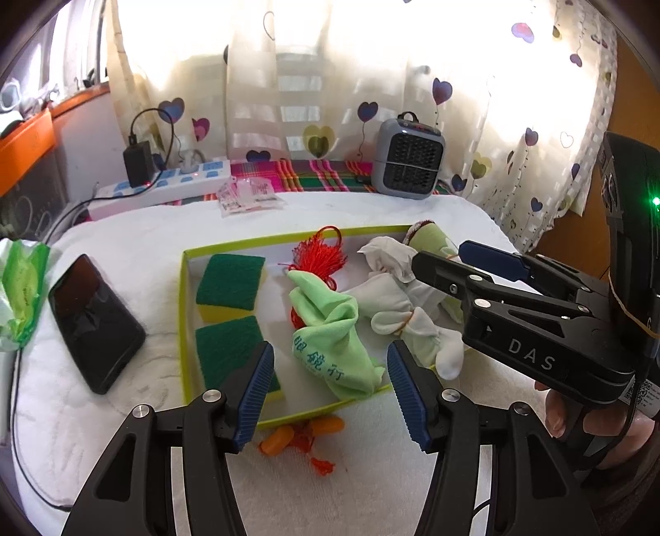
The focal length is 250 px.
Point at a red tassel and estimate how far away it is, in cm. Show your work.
Location: (320, 258)
Edges: (300, 243), (345, 263)
Apparent span = sqrt((345 - 300)^2 + (263 - 243)^2) = 49 px
Physical span ≈ 4.7 cm
Depth = focal length * physical span / apparent span = 250 * 4.7 / 49 = 24.0 cm
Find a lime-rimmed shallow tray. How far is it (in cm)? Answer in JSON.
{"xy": [182, 322], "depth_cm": 15.3}
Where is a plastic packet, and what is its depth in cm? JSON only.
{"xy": [248, 196], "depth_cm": 30.8}
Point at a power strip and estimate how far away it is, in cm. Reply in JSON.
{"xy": [165, 190], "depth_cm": 30.0}
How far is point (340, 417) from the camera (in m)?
0.161
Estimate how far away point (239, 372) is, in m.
0.088
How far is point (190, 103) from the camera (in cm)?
29.5
